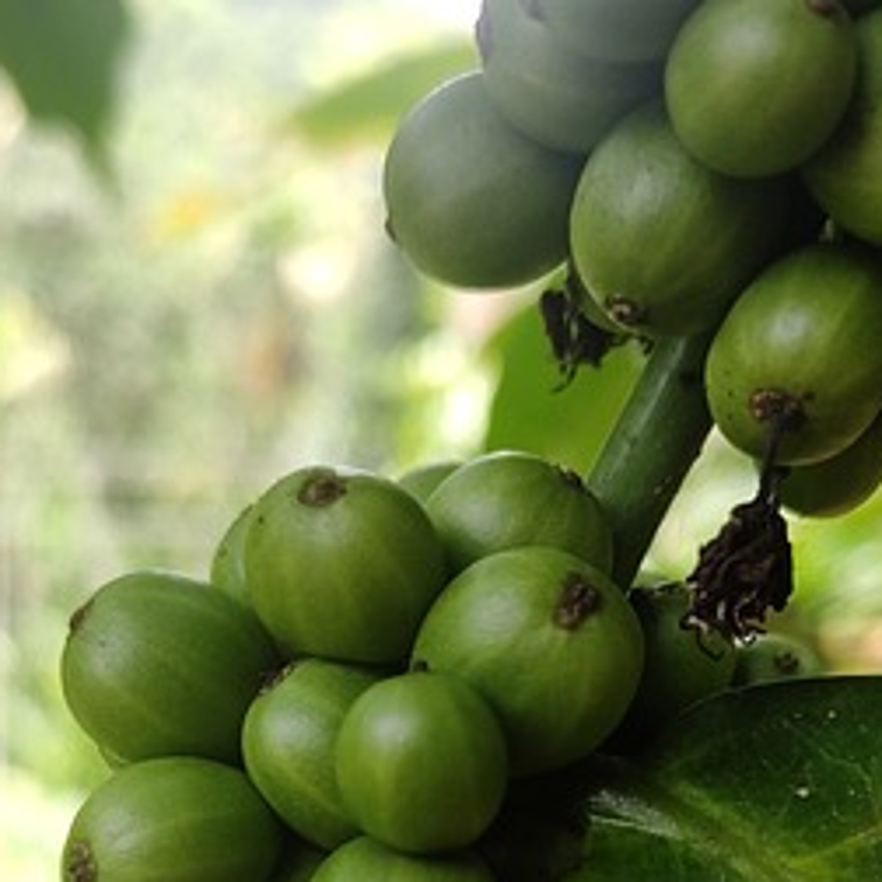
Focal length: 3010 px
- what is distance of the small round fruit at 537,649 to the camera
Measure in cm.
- That's 16.7 cm.
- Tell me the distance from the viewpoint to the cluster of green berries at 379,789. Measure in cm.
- It's about 16.5 cm away.
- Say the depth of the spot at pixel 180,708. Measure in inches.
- 7.0 in from the camera.
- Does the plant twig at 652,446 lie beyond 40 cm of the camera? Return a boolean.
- False
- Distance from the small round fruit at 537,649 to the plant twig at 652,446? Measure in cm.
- Estimated: 2.1 cm.
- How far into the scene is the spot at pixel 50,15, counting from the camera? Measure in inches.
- Close to 10.1 in.
